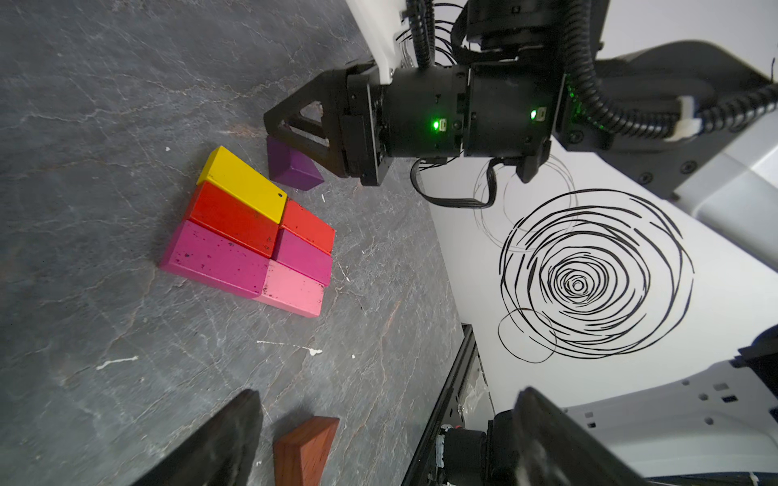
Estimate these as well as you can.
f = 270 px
How far to go forward till I'm level with the brown wedge near (304, 448)?
[A] 4.6 cm
[B] 2.1 cm
A

How far is the purple wedge near (291, 166) from where the fingertips are?
[A] 19.5 cm
[B] 42.6 cm
A

Must the end effector translate rightward to align with the brown wedge near (304, 448)?
[A] No
[B] Yes
A

